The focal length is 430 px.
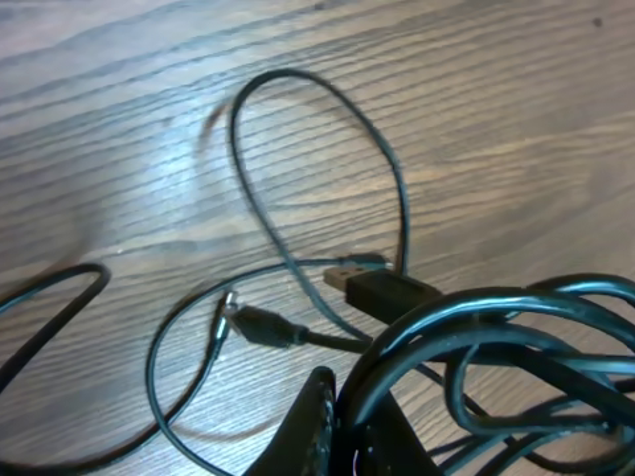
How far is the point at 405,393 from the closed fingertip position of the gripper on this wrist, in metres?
0.257

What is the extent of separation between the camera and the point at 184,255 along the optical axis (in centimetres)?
25.4

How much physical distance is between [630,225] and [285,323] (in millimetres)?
378

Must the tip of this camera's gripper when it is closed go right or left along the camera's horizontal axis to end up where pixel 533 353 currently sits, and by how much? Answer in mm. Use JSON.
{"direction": "right", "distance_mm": 40}

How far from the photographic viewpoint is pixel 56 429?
239mm

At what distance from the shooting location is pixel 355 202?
292 millimetres

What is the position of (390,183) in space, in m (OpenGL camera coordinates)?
(0.052, 0.039, -0.301)

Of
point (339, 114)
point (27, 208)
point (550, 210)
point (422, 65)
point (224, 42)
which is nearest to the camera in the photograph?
point (27, 208)

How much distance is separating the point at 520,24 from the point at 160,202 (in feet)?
0.997

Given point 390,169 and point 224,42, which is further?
point 390,169

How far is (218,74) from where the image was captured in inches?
9.81

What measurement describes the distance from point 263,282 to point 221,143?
87mm

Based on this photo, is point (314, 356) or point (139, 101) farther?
point (314, 356)

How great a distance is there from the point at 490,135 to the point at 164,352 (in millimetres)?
280

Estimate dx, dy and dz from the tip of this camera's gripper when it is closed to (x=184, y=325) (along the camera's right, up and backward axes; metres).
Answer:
(-0.084, -0.018, -0.163)

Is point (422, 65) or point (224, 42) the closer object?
point (224, 42)

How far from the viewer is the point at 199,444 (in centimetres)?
27.0

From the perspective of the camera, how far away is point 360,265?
0.299 meters

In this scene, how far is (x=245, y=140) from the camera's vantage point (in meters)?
0.259

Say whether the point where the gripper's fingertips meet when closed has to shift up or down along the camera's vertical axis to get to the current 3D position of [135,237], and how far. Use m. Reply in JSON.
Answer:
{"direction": "up", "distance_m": 0.034}

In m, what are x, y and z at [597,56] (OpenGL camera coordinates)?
(0.255, 0.166, -0.371)

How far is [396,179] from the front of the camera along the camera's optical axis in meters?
0.302

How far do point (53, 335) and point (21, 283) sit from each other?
31 millimetres

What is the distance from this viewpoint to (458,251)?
332mm

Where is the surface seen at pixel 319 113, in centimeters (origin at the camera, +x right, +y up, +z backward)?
(0.2, 8.0, -27.5)

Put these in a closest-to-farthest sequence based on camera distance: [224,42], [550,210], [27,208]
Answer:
[27,208], [224,42], [550,210]
